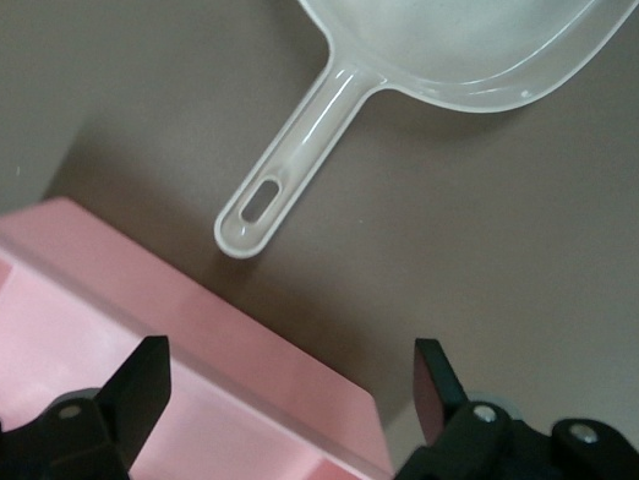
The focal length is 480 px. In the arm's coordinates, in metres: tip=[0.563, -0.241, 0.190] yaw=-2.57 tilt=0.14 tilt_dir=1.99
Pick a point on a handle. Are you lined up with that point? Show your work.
Handle: pixel (247, 222)
Going straight down, the gripper lands at: (312, 215)
Gap right in the picture: about -0.034 m
Gap up in the picture: about 0.017 m
Picture right, in the arm's axes = (cos(yaw), sin(yaw)) = (cos(-2.57), sin(-2.57)) = (-0.841, -0.541)
Picture up, in the arm's axes = (-sin(yaw), cos(yaw)) = (0.541, -0.841)
Move = gap right * picture right + gap up * picture up = -0.034 * (-0.841, -0.541) + 0.017 * (0.541, -0.841) = (0.038, 0.004) m
Goal = tip + move = (0.563, -0.241) + (0.038, 0.004) = (0.601, -0.237) m
Length of the move = sqrt(0.038^2 + 0.004^2) = 0.038 m
Lined up (within 0.02 m)? 0.038 >= 0.02, so no
